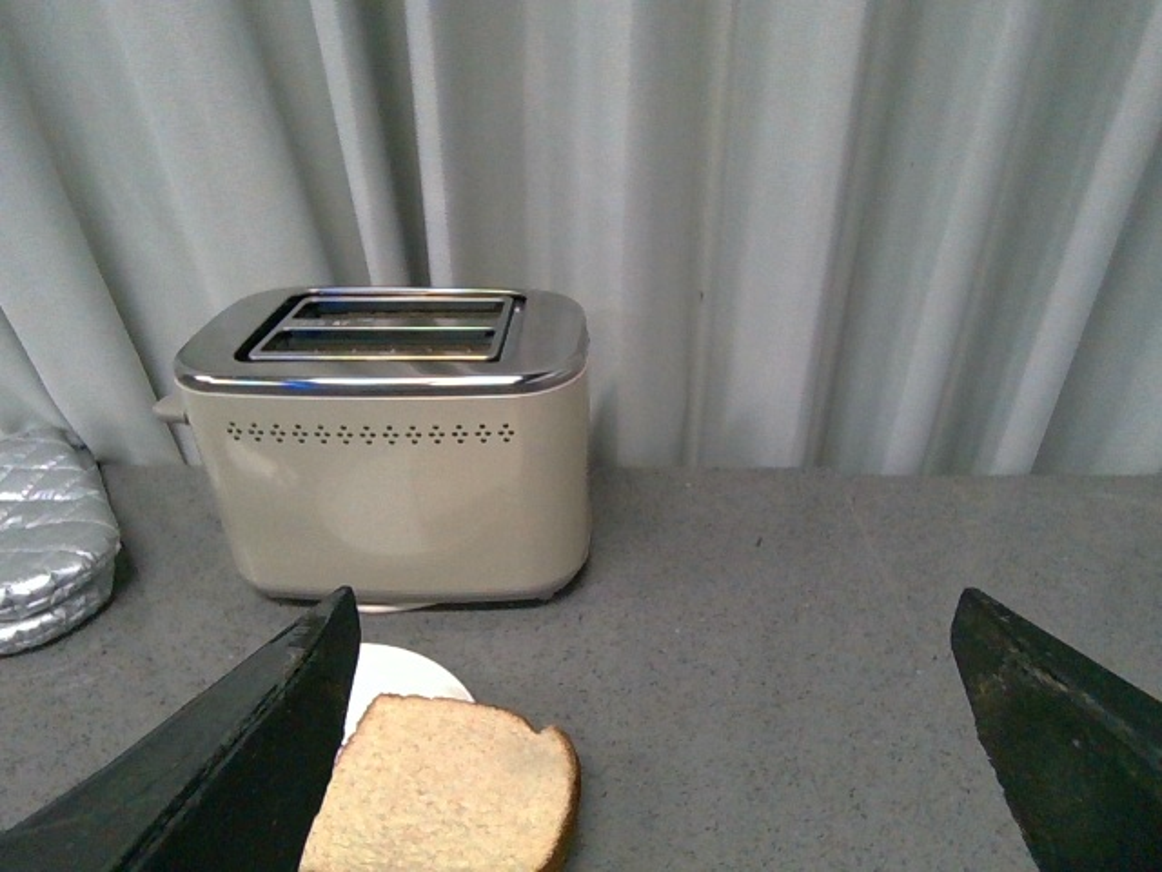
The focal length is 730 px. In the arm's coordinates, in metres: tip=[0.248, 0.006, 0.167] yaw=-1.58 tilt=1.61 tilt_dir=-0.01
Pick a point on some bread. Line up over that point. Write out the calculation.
Bread: at (449, 785)
Where the gripper would land: below the picture
Offset right in the picture ~ -0.082 m
Offset up in the picture ~ 0.161 m
Picture right, in the arm's axes = (cos(yaw), sin(yaw)) = (cos(-1.58), sin(-1.58)) = (-0.009, -1.000)
Picture up, in the arm's axes = (-sin(yaw), cos(yaw)) = (1.000, -0.009)
Move = offset right * picture right + offset up * picture up = -0.082 * (-0.009, -1.000) + 0.161 * (1.000, -0.009) = (0.162, 0.081) m
Goal = tip + move = (0.248, 0.006) + (0.162, 0.081) = (0.410, 0.087) m
Length of the move = sqrt(0.162**2 + 0.081**2) = 0.181 m
Lined up before moving (within 0.02 m)? 0.181 >= 0.02, so no
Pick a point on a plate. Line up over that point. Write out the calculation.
Plate: at (385, 671)
Where the gripper would land: below the picture
Offset right in the picture ~ -0.136 m
Offset up in the picture ~ 0.248 m
Picture right, in the arm's axes = (cos(yaw), sin(yaw)) = (cos(-1.58), sin(-1.58)) = (-0.009, -1.000)
Picture up, in the arm's axes = (-sin(yaw), cos(yaw)) = (1.000, -0.009)
Move = offset right * picture right + offset up * picture up = -0.136 * (-0.009, -1.000) + 0.248 * (1.000, -0.009) = (0.249, 0.134) m
Goal = tip + move = (0.248, 0.006) + (0.249, 0.134) = (0.497, 0.140) m
Length of the move = sqrt(0.249**2 + 0.134**2) = 0.283 m
Lined up before moving (within 0.02 m)? 0.283 >= 0.02, so no
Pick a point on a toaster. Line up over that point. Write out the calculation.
Toaster: at (393, 435)
Where the gripper would land: below the picture
Offset right in the picture ~ -0.122 m
Offset up in the picture ~ 0.296 m
Picture right, in the arm's axes = (cos(yaw), sin(yaw)) = (cos(-1.58), sin(-1.58)) = (-0.009, -1.000)
Picture up, in the arm's axes = (-sin(yaw), cos(yaw)) = (1.000, -0.009)
Move = offset right * picture right + offset up * picture up = -0.122 * (-0.009, -1.000) + 0.296 * (1.000, -0.009) = (0.297, 0.119) m
Goal = tip + move = (0.248, 0.006) + (0.297, 0.119) = (0.545, 0.125) m
Length of the move = sqrt(0.297**2 + 0.119**2) = 0.320 m
Lined up before moving (within 0.02 m)? 0.320 >= 0.02, so no
